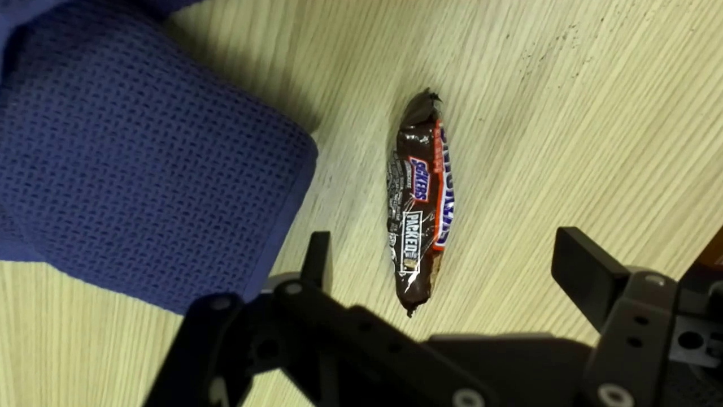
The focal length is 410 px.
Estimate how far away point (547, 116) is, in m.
0.217
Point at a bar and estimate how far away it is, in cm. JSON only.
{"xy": [418, 210], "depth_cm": 21.5}
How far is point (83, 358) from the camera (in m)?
0.291
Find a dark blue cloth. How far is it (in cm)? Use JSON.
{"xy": [140, 159], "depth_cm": 18.1}
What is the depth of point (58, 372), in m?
0.298
